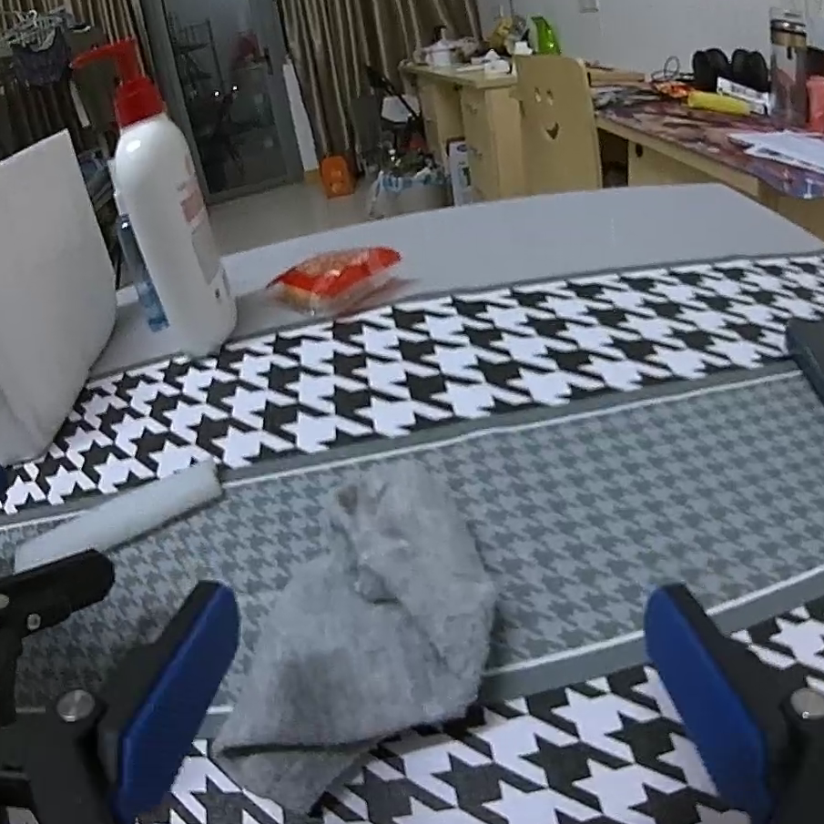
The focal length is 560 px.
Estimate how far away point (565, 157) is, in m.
0.99
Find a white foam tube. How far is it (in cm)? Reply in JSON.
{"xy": [147, 507], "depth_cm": 21.4}
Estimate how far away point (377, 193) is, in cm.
241.4
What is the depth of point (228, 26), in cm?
276.0
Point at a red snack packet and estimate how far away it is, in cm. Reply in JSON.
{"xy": [330, 281], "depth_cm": 32.2}
